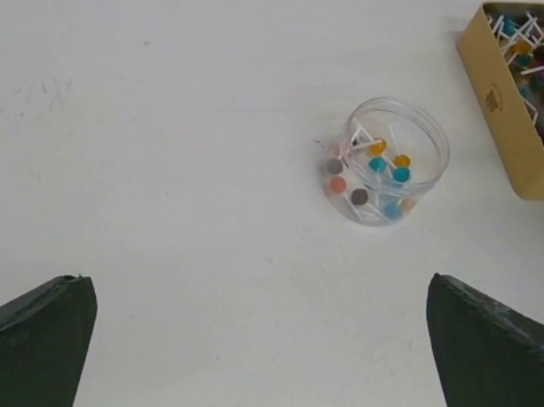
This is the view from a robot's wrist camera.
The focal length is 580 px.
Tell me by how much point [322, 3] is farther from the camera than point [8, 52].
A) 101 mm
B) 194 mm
A
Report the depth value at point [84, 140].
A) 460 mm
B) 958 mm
A
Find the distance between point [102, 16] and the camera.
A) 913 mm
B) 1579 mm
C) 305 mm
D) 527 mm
D
